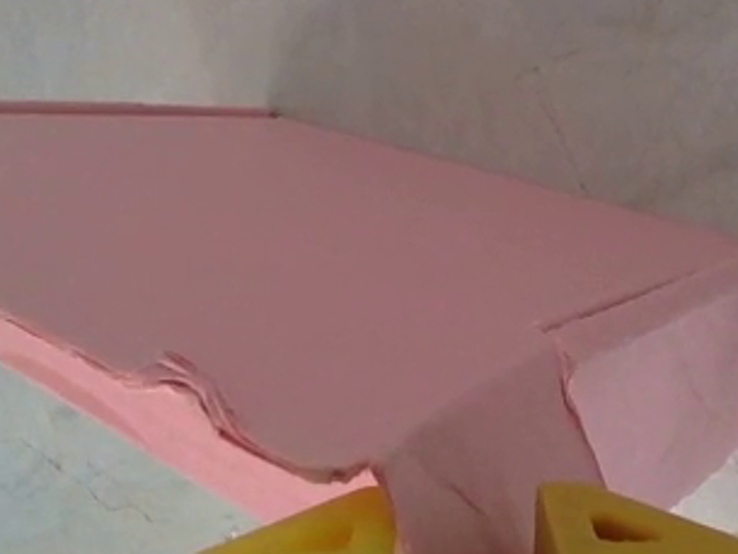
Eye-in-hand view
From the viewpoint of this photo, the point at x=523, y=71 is 0.220 m away.
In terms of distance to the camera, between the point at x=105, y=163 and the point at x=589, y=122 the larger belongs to the point at x=589, y=122.
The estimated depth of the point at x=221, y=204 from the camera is 0.162 m.
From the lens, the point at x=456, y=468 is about 0.094 m away.
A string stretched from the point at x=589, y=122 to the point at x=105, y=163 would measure 0.105 m.
